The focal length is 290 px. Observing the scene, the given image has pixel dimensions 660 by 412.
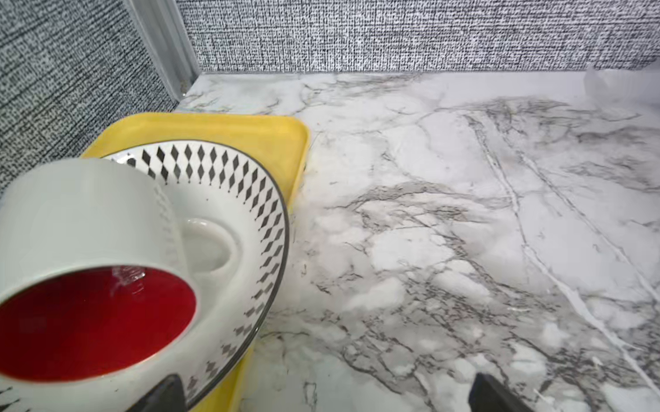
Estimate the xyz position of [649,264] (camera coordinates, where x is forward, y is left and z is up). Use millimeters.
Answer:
(193, -206, -36)

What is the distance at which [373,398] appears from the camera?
0.15 m

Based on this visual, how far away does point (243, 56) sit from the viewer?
16.91 inches

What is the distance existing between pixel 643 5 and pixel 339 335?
1.559 ft

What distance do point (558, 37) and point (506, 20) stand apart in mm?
68

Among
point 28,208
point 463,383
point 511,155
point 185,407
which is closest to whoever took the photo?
point 185,407

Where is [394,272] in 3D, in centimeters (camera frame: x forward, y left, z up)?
(19.6, -4.3, -4.2)

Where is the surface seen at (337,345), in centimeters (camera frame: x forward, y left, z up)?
(16.9, -0.4, -7.7)

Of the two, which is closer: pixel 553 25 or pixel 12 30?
pixel 12 30

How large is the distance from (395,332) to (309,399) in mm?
60

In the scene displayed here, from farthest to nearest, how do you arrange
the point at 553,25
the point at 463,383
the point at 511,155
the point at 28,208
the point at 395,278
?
the point at 553,25 > the point at 511,155 > the point at 395,278 > the point at 463,383 > the point at 28,208

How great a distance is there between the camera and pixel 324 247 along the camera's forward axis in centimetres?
21.1

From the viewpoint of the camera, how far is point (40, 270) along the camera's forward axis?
0.367ft

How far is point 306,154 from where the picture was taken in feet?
0.89

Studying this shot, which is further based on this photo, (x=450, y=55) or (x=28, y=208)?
(x=450, y=55)

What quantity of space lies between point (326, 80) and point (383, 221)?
218mm

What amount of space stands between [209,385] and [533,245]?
0.21m

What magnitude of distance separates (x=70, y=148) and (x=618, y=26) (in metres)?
0.64

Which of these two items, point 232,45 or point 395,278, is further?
point 232,45

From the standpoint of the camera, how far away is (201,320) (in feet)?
0.59

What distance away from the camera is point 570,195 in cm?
23.0

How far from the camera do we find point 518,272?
0.19 meters

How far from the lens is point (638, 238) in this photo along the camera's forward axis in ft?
0.67
